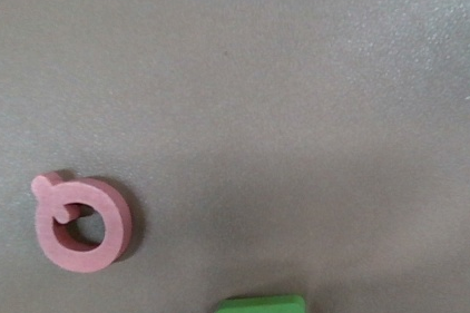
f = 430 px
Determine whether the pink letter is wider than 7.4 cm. No
